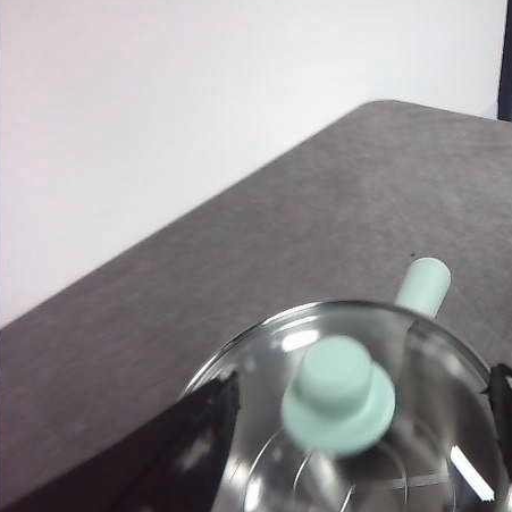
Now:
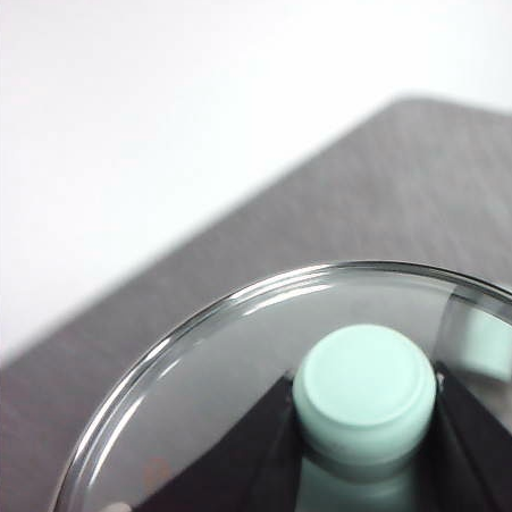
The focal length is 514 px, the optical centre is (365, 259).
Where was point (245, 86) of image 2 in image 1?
[219, 89]
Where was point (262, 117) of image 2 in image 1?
[236, 117]
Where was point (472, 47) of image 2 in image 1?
[441, 54]
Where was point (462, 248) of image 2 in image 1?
[416, 233]
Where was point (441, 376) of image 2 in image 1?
moved
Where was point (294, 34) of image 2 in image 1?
[265, 41]
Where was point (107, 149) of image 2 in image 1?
[91, 144]
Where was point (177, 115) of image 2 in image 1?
[156, 114]
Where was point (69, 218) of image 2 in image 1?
[57, 206]
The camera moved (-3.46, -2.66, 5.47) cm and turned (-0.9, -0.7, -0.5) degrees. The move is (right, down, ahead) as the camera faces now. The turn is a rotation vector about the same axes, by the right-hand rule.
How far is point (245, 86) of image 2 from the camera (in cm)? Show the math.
In image 1: (219, 89)
Lens distortion: small
With the camera's turn undone = (219, 89) rotated by (0.9, 0.7, 0.5) degrees = (227, 79)
Disparity in x = 227 − 245 = -18 px
Pixels from centre = 227 − 365 = -138 px
Depth = (focal length × move right − pixels from centre × move ahead) ÷ disparity = (514 × (-3.46) − (-138) × 5.47) ÷ (-18) = (-1778.44 − (-754.86)) ÷ (-18) = -1023.58 ÷ (-18) = 56.9 cm
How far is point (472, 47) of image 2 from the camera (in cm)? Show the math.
In image 1: (441, 54)
Lens distortion: small
With the camera's turn undone = (441, 54) rotated by (0.9, 0.7, 0.5) degrees = (450, 45)
Disparity in x = 450 − 472 = -22 px
Pixels from centre = 450 − 365 = 85 px
Depth = (focal length × move right − pixels from centre × move ahead) ÷ disparity = (514 × (-3.46) − 85 × 5.47) ÷ (-22) = (-1778.44 − 464.95) ÷ (-22) = -2243.39 ÷ (-22) = 102.0 cm
